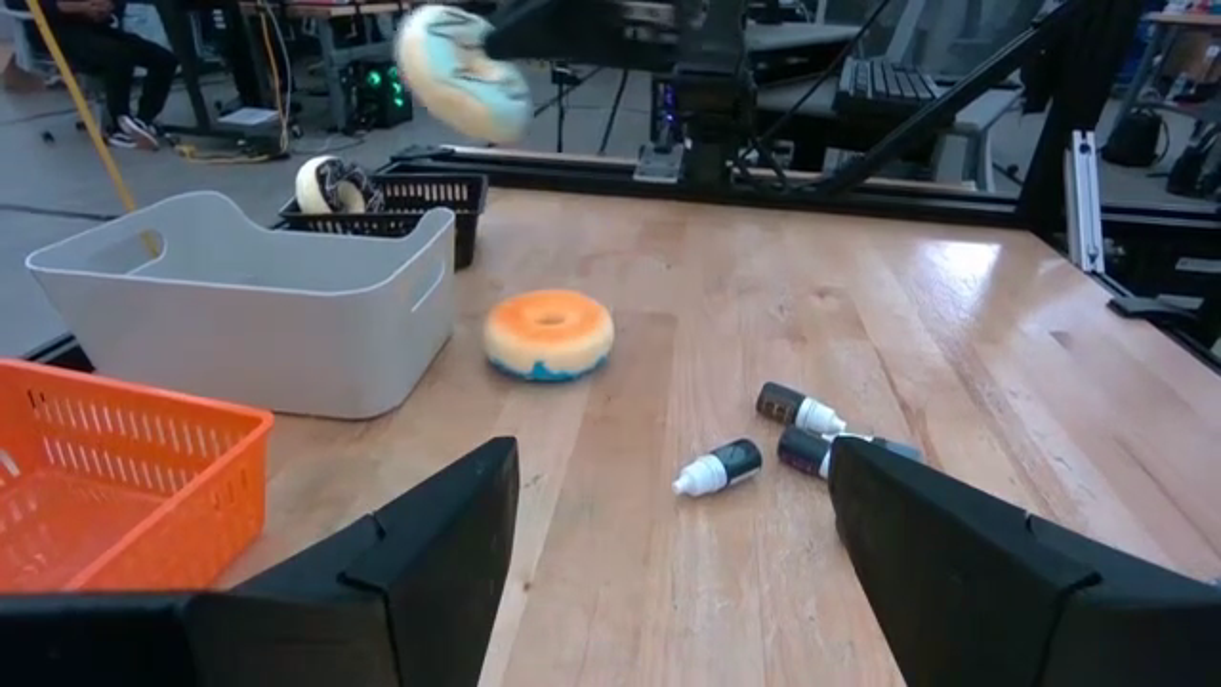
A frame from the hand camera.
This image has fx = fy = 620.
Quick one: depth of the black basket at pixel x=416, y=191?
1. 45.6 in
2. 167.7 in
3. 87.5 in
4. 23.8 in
4
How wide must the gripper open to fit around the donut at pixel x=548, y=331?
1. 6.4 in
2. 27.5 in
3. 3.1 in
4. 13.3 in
3
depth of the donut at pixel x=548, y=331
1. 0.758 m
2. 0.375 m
2
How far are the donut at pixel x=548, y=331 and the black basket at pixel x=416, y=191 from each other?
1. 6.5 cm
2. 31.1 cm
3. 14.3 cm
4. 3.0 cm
2
